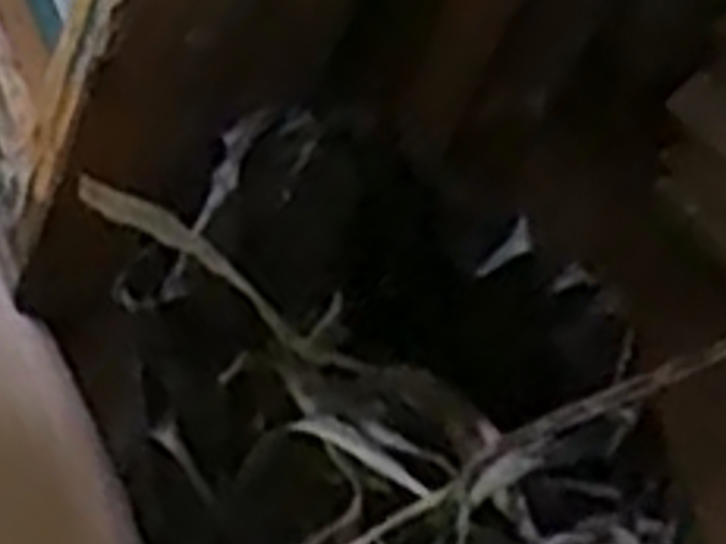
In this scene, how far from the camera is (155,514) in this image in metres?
0.562

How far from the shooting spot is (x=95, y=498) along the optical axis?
0.547 metres

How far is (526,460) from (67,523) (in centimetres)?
14.1

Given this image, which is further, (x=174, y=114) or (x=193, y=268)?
(x=174, y=114)

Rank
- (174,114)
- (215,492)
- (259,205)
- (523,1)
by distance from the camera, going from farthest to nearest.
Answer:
1. (523,1)
2. (174,114)
3. (259,205)
4. (215,492)

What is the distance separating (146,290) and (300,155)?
0.061 metres

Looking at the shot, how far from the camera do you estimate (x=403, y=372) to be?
52.3 centimetres

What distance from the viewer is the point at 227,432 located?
0.501m

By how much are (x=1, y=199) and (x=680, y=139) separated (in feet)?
0.825

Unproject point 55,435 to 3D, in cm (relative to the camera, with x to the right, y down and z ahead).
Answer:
(-9.7, 5.1, 55.7)

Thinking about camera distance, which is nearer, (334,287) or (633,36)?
(334,287)

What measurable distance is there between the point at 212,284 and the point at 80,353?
122 millimetres

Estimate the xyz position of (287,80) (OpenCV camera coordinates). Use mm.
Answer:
(-25, -63, 589)

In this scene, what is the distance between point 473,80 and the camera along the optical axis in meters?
0.641

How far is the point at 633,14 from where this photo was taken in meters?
0.649

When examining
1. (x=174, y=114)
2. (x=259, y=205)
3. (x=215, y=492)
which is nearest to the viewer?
(x=215, y=492)

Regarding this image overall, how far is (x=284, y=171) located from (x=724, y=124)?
22.3cm

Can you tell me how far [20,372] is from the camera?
575mm

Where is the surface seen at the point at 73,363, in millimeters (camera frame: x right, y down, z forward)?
(-95, 30, 583)

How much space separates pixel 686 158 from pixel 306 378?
0.232 m

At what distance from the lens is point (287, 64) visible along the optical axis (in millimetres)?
582

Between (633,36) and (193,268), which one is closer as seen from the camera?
(193,268)

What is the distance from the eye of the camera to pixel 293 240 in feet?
1.672
